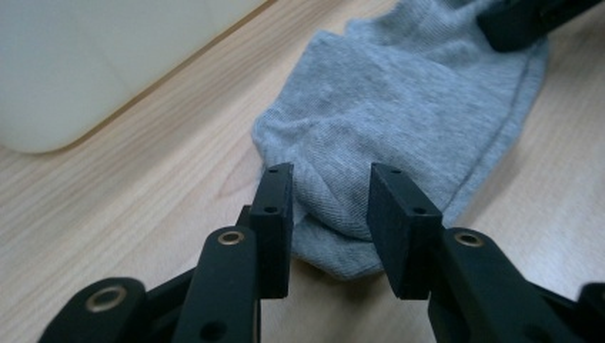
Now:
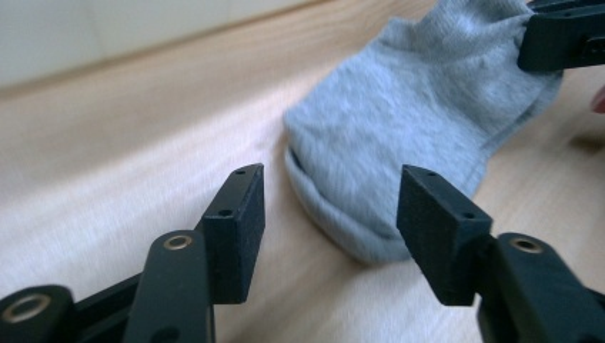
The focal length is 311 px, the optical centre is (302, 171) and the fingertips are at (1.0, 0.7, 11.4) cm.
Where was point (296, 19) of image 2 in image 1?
[275, 9]
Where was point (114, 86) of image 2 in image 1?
[145, 113]
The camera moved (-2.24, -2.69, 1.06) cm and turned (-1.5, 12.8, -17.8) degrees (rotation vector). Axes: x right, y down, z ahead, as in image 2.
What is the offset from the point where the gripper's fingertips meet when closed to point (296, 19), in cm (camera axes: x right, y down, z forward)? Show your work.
In image 1: (275, 9)
Lens distortion: small
Without the rotation = (275, 9) rotated by (1.5, -12.8, 17.8) degrees = (258, -17)
Parallax in x = 258 - 296 = -38 px
Pixels from centre = 258 - 302 = -44 px
Depth = (focal length * move right - pixels from centre * move ahead) / parallax = (311 * (-2.24) - (-44) * 1.06) / (-38) = (-696.64 - (-46.64)) / (-38) = -650 / (-38) = 17.1 cm
Right of the camera = (x - centre x) * depth / focal length = (296 - 302) * 17.1 / 311 = -0.3 cm
Down from the camera = (y - centre y) * depth / focal length = (19 - 171) * 17.1 / 311 = -8.4 cm
Offset = (right, down, depth) - fingertips = (-0.3, -8.4, 17.1) - (1.0, 0.7, 11.4) = (-1.3, -9.1, 5.7) cm
Between the fingers? no
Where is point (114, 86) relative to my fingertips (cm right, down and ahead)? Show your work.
In image 1: (145, 113)
Lens distortion: small
Without the rotation = (145, 113) rotated by (1.5, -12.8, 17.8) degrees = (77, 31)
Parallax in y = 31 - 86 = -55 px
Pixels from centre = 31 - 171 = -140 px
Depth = (focal length * move down - pixels from centre * move ahead) / parallax = (311 * (-2.69) - (-140) * 1.06) / (-55) = (-836.59 - (-148.4)) / (-55) = -688.19 / (-55) = 12.5 cm
Right of the camera = (x - centre x) * depth / focal length = (114 - 302) * 12.5 / 311 = -7.6 cm
Down from the camera = (y - centre y) * depth / focal length = (86 - 171) * 12.5 / 311 = -3.4 cm
Offset = (right, down, depth) - fingertips = (-7.6, -3.4, 12.5) - (1.0, 0.7, 11.4) = (-8.6, -4.1, 1.1) cm
Between the fingers? no
